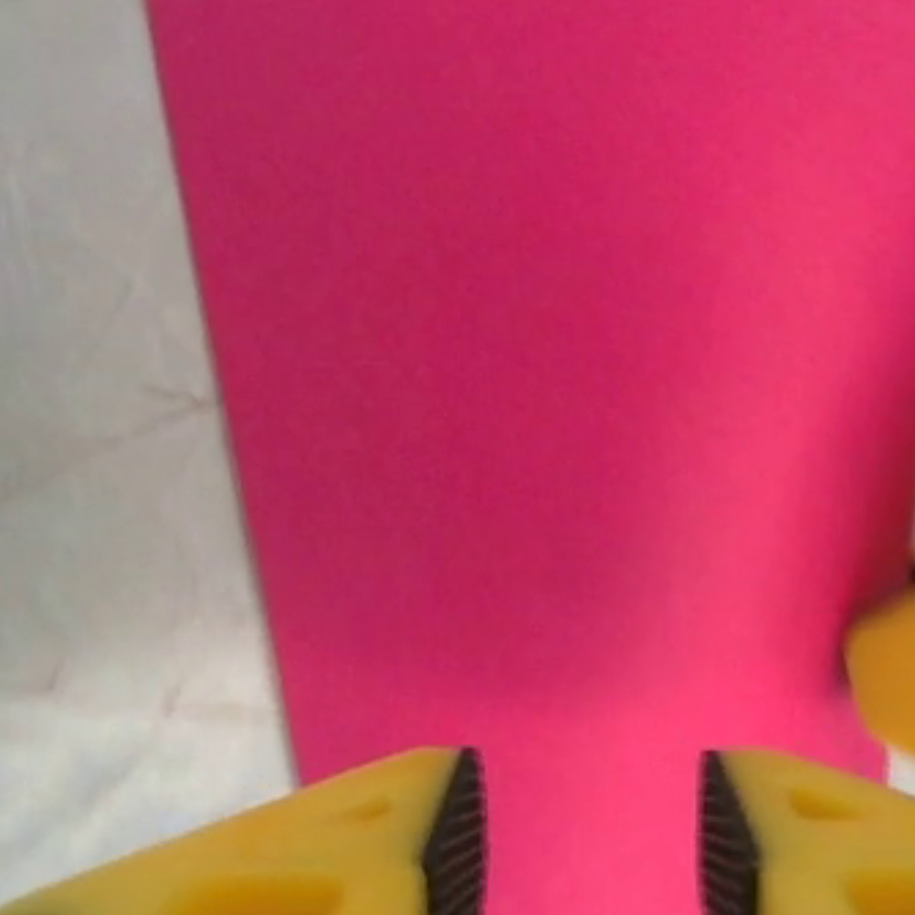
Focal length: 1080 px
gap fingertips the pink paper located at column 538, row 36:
10.5 cm.
